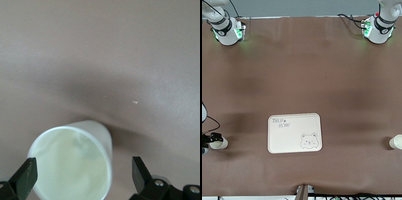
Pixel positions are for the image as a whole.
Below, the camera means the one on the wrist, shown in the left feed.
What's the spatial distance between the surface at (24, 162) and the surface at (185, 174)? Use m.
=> 0.184 m
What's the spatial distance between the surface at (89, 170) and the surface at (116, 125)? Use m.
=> 0.066 m
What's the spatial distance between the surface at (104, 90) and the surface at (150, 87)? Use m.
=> 0.057 m
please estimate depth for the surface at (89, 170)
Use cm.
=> 19.9 cm
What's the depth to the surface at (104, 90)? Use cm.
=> 21.2 cm
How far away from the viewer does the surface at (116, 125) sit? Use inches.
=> 8.3 in
